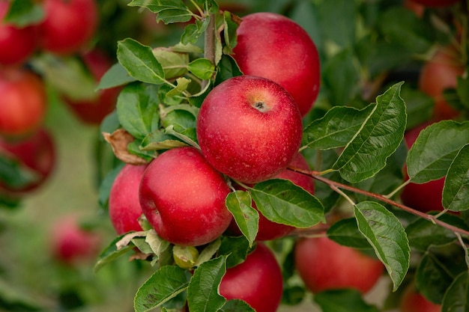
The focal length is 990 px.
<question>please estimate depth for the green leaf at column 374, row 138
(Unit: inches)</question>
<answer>26.4 inches</answer>
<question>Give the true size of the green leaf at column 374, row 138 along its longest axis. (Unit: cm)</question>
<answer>7.6 centimeters</answer>
